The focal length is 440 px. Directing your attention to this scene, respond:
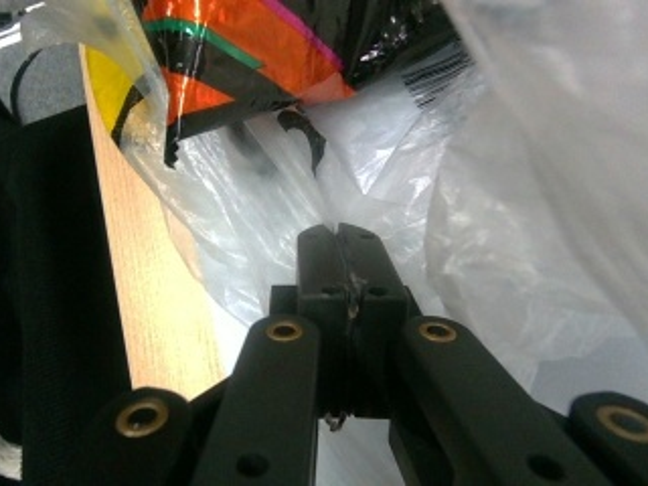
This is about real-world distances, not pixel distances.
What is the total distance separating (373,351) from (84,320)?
0.14 metres

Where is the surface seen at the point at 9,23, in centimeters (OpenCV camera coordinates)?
(-86.6, -60.5, 113.9)

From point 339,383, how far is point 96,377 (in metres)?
0.13

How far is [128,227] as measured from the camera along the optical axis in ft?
0.52

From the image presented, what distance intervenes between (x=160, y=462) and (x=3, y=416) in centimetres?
18.9

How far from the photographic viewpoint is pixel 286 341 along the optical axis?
2.78 inches

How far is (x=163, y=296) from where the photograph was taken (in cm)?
14.4

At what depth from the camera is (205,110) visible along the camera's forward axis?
10.4 cm

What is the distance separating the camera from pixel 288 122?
0.14 meters

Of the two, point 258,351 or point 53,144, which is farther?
point 53,144

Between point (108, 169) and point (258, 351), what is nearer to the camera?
point (258, 351)

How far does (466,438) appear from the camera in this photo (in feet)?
0.18

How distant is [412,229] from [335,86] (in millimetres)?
48

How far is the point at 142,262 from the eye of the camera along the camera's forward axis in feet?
0.50

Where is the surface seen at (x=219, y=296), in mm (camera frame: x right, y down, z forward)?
(-32, 16, 133)

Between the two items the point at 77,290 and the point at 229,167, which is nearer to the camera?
the point at 229,167

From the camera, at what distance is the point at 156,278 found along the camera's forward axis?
0.484ft
